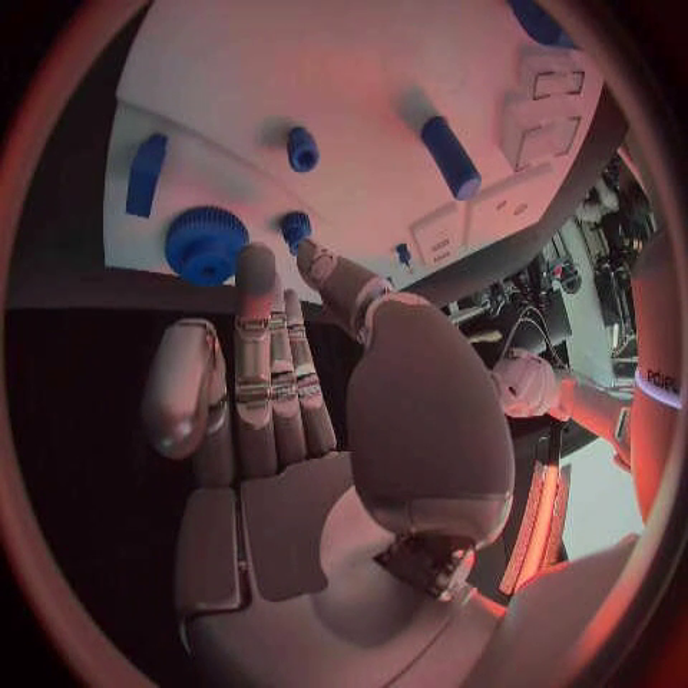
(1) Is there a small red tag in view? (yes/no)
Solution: no
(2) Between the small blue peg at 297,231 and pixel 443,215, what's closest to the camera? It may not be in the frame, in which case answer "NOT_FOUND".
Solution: the small blue peg at 297,231
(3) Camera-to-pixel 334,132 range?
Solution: approximately 3.0 in
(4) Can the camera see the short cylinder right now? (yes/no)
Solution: yes
